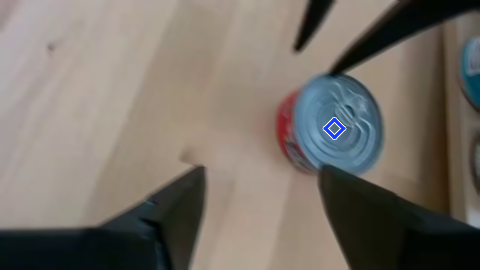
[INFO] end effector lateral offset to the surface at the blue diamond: 0.060 m to the right
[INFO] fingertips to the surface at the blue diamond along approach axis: 0.073 m
